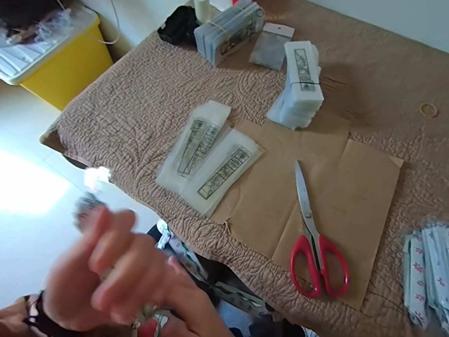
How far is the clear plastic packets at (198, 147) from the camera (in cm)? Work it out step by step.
Opposite edges: (217, 101), (167, 189)
Real size ≈ 18.2 cm
Size in pixels = √((217 - 167)² + (189 - 101)²) = 101 px
Focal length ≈ 210 px
Depth = focal length × real size / size in pixels = 210 × 18.2 / 101 = 37.8 cm
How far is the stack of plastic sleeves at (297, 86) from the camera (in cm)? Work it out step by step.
Opposite edges: (309, 41), (288, 128)
Real size ≈ 17.1 cm
Size in pixels = √((309 - 288)² + (128 - 41)²) = 89 px
Depth = focal length × real size / size in pixels = 210 × 17.1 / 89 = 40.3 cm
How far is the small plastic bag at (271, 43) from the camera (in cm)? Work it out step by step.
Opposite edges: (279, 24), (263, 66)
Real size ≈ 10.1 cm
Size in pixels = √((279 - 263)² + (66 - 24)²) = 45 px
Depth = focal length × real size / size in pixels = 210 × 10.1 / 45 = 47.1 cm
